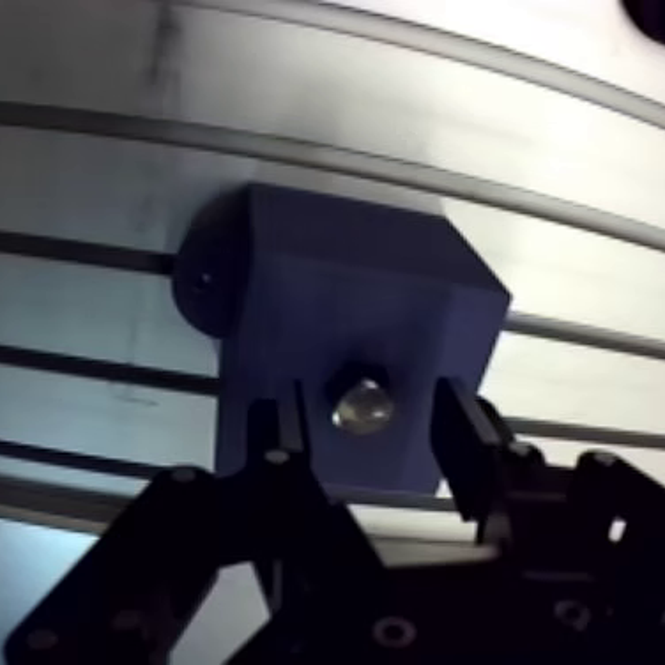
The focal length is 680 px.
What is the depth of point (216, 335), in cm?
25.1
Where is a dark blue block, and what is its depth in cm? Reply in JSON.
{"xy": [372, 292], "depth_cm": 17.8}
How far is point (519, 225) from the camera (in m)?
0.245
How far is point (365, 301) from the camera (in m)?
0.179
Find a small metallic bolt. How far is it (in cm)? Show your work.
Position in the image: (365, 407)
Opposite edges: (343, 431), (384, 389)
Apparent span = √((384 − 343)² + (431 − 389)²) = 59 px
Real span ≈ 1.7 cm
Depth = focal length × real span / apparent span = 680 × 1.7 / 59 = 19.6 cm
